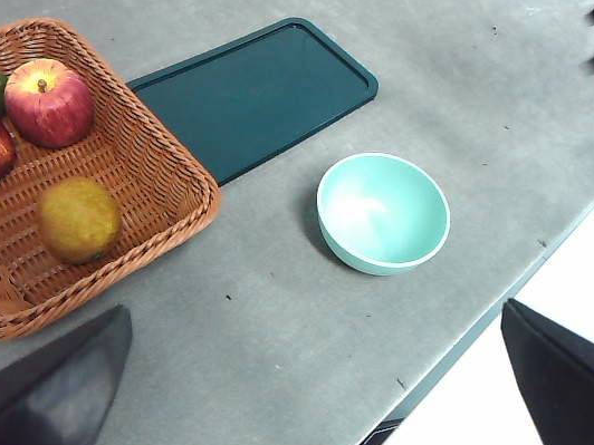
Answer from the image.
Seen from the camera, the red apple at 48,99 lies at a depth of forty-three centimetres.
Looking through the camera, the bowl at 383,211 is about fifty-one centimetres away.
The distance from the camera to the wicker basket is thirty-nine centimetres.
